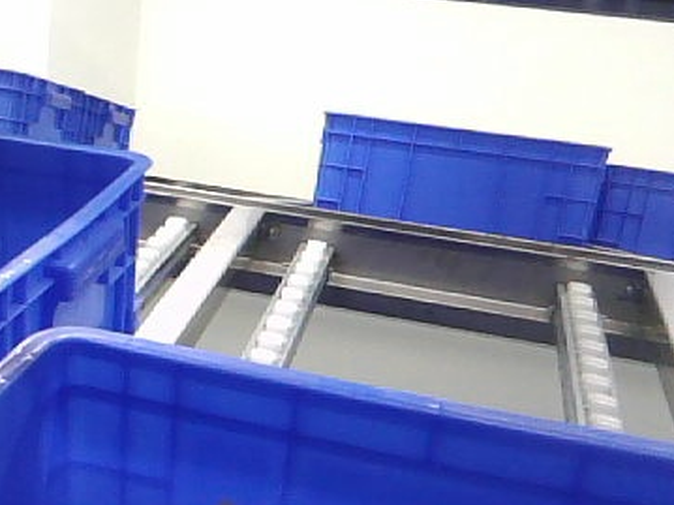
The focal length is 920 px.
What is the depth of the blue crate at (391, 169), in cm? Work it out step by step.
True size: about 41.7 cm
Edges: (321, 160), (597, 197)
Size in pixels = sqrt((597 - 321)^2 + (197 - 160)^2) = 278 px
Depth = focal length * true size / size in pixels = 920 * 41.7 / 278 = 138.0 cm
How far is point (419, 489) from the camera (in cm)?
47.1
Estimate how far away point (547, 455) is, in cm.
44.4
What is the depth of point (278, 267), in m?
1.14
